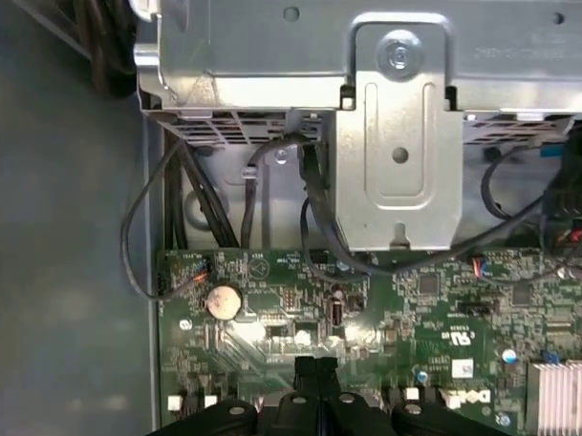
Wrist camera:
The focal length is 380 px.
From this vantage point, how far off is the surface at column 517, row 236? (Unit: centimetres) Round it.

approx. 24 centimetres

Would you say the surface at column 197, row 378 or the surface at column 58, row 288 is farther from the camera?

the surface at column 197, row 378

Could you estimate how far the surface at column 168, row 362 is from the camera? (Unit: centimetres) Round it.

approx. 23 centimetres

